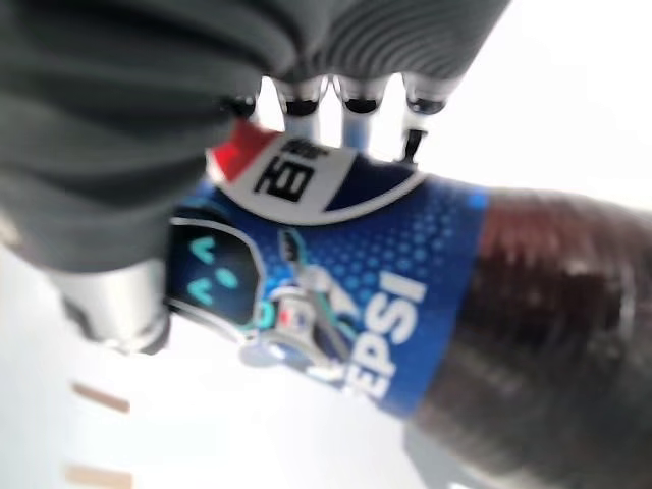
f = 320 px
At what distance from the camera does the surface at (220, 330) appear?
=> 8.6 cm
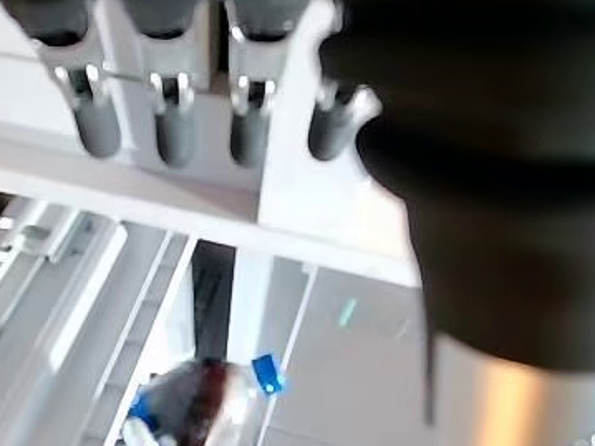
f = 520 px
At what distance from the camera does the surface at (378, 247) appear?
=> 27.5 cm
